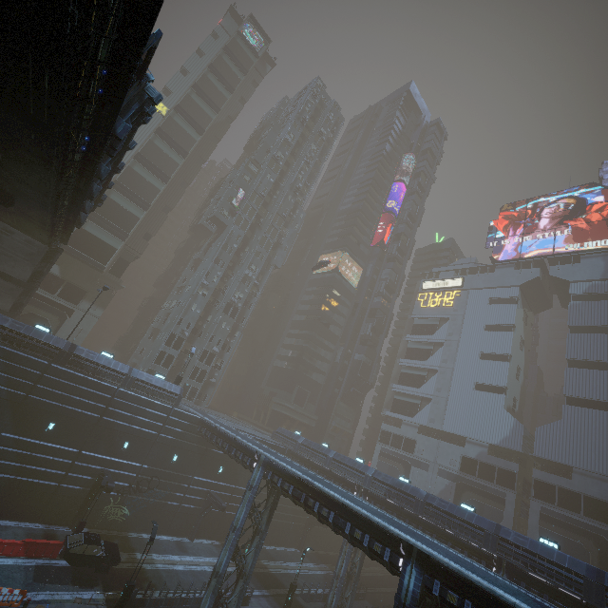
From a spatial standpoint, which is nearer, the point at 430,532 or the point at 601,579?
the point at 601,579

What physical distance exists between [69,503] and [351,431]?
5302 cm

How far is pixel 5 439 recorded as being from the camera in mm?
24562

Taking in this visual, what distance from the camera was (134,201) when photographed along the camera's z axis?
46562 millimetres

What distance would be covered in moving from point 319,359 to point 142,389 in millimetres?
42383

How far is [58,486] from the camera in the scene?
2680 cm

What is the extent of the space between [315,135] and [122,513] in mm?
73974

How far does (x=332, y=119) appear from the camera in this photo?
73250mm

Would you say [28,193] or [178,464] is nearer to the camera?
[28,193]

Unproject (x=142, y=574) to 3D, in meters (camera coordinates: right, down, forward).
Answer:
(-13.27, 22.14, 24.91)

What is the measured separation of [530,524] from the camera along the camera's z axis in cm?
4144

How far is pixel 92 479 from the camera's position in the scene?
2823cm

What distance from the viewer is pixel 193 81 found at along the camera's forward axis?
2219 inches

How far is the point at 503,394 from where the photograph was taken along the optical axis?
51.7 m

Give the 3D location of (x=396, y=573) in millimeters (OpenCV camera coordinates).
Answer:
(4735, 13767, 15539)

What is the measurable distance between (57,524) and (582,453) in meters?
61.6

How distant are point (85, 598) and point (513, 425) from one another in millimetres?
55641

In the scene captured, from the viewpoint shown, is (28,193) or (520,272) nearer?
(28,193)

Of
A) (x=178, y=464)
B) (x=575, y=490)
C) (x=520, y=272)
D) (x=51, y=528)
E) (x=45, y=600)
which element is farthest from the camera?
(x=520, y=272)

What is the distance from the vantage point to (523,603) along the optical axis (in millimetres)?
12250

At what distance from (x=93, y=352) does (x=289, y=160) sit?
177 feet

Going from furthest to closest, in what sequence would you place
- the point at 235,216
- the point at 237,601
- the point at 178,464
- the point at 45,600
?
the point at 235,216 > the point at 178,464 > the point at 237,601 > the point at 45,600

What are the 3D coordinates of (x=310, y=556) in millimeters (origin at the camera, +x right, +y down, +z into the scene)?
(873, 35677, 43000)
